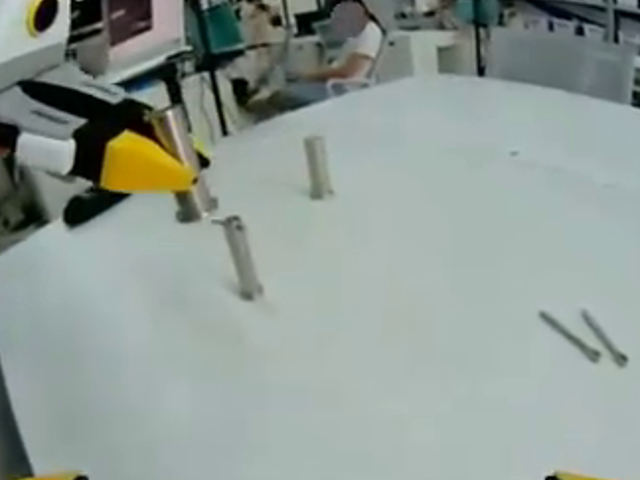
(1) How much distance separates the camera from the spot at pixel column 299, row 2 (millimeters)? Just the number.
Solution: 5222
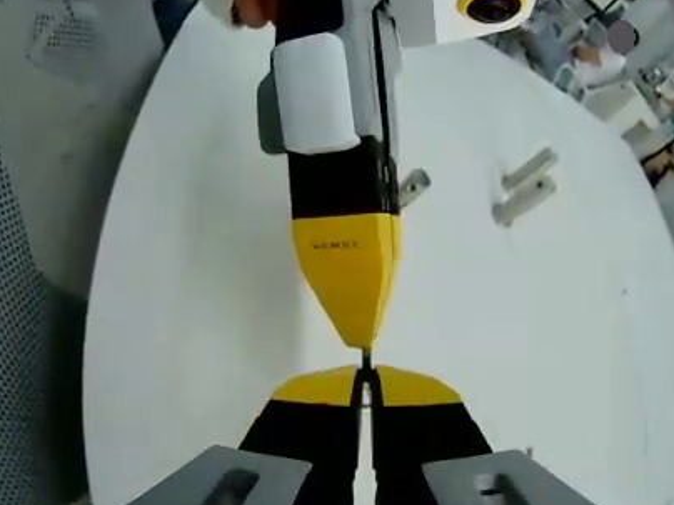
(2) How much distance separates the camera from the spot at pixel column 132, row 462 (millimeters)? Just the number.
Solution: 131
